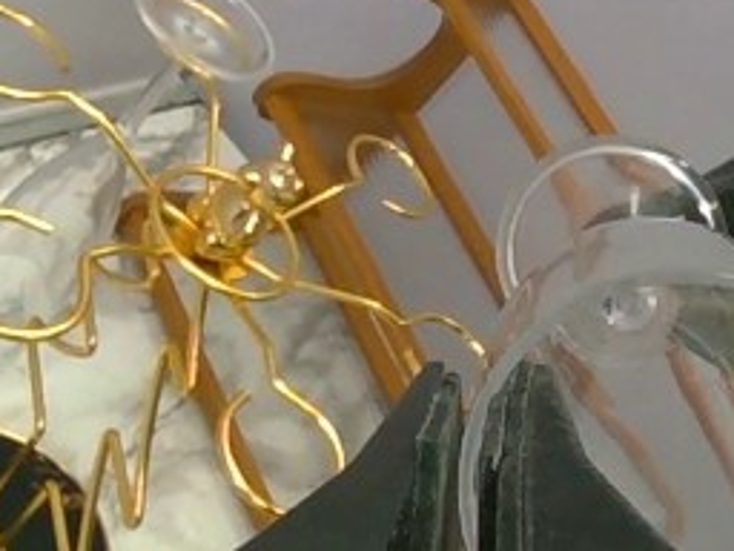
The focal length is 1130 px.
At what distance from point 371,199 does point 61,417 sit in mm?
295

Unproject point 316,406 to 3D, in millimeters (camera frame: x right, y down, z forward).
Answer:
(-35, 97, 854)

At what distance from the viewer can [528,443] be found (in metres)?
0.109

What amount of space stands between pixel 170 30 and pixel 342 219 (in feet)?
0.842

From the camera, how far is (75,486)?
0.683m

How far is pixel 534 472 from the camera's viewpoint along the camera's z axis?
0.101 meters

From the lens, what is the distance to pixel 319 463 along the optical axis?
82.7 cm

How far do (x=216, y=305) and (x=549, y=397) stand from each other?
0.747m

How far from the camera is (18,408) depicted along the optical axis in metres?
0.718

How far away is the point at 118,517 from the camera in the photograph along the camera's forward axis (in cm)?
71.1

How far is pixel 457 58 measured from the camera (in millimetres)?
831

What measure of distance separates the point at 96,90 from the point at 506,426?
87.2cm

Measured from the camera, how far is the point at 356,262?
731 millimetres

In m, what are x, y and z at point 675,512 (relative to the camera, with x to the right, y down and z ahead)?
(0.047, 0.036, 0.166)

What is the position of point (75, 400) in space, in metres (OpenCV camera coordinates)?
(-0.180, 0.078, 0.745)

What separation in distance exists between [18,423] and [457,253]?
0.323 meters

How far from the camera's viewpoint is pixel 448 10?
0.719 m

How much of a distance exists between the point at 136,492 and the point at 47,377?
0.099 metres
